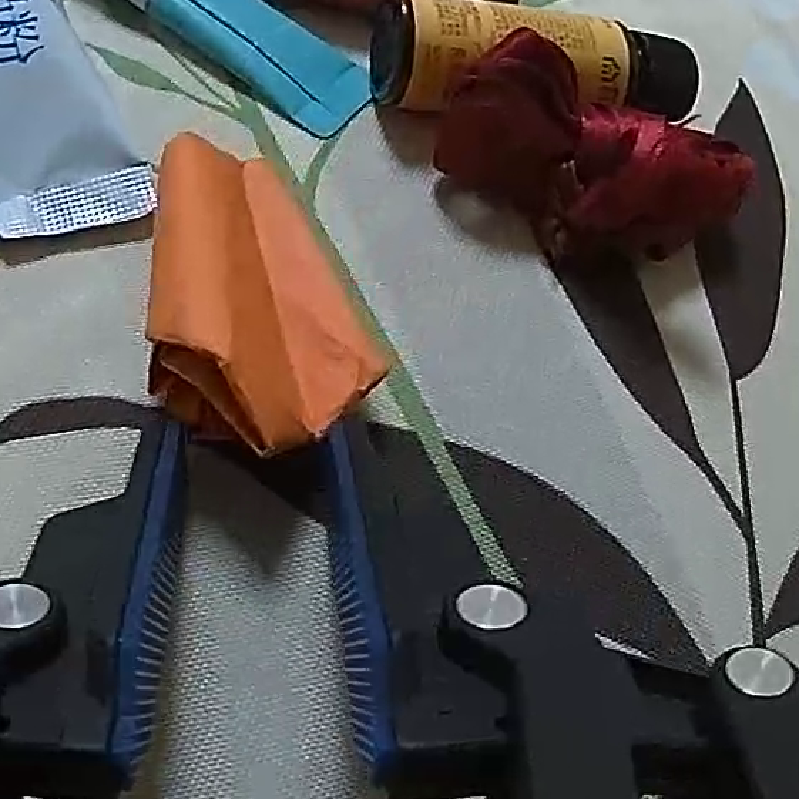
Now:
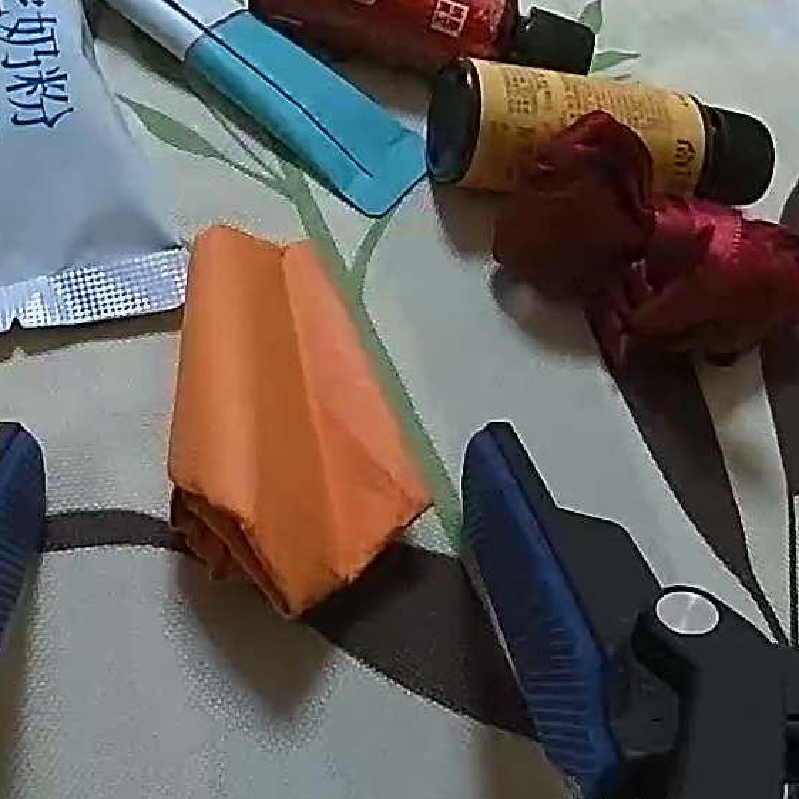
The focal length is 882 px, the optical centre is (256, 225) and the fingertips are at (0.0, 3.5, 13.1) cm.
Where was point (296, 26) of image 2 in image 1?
out of view
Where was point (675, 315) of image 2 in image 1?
[607, 212]
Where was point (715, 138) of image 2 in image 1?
[641, 59]
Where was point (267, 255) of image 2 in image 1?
[228, 166]
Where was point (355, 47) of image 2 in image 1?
out of view
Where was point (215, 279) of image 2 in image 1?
[183, 182]
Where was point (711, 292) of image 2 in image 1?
[639, 189]
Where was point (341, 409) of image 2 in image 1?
[301, 296]
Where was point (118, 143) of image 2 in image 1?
[87, 78]
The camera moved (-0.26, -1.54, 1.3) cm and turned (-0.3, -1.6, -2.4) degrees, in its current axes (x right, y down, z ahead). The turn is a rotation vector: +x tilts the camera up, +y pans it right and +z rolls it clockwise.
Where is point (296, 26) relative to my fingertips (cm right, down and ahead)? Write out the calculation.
Same point in image 1: out of view, so can't triangulate
Depth ≈ 17.6 cm
Right of the camera = (x − centre x) × depth / focal length = (296 − 256) × 17.6 / 882 = 0.8 cm
Down from the camera = (y − centre y) × depth / focal length = (26 − 225) × 17.6 / 882 = -4.0 cm
From the fingertips = (right, down, depth) − fingertips = (0.8, -4.0, 17.6) − (0.0, 3.5, 13.1) = (0.8, -7.5, 4.5) cm
Would closing now pinch that exact spot? no
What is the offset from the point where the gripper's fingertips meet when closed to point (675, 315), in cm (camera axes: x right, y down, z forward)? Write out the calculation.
Same point in image 1: (607, 212)
Lens distortion: too large to triangulate
Depth ≈ 13.4 cm
Right of the camera ≈ 7.0 cm
Down from the camera ≈ 1.5 cm
From the fingertips = (right, down, depth) − fingertips = (7.0, 1.5, 13.4) − (0.0, 3.5, 13.1) = (7.0, -2.0, 0.3) cm
Would closing now pinch that exact spot? no
